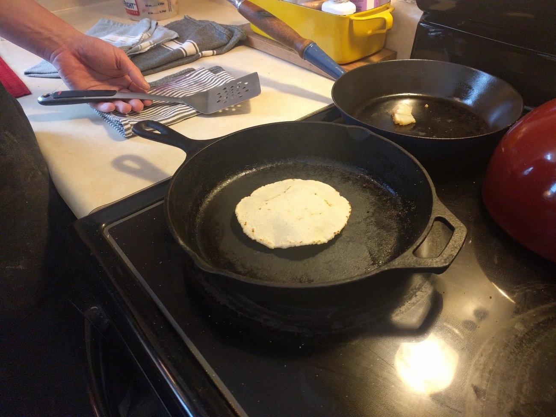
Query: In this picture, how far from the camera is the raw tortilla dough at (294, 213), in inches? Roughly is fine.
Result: 20in
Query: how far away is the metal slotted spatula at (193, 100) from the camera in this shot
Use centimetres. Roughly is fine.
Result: 69cm
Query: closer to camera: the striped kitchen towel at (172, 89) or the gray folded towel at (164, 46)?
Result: the striped kitchen towel
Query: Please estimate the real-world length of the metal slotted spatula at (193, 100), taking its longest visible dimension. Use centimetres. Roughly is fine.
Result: 34cm
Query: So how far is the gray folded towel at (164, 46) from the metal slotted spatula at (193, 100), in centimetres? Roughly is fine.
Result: 24cm
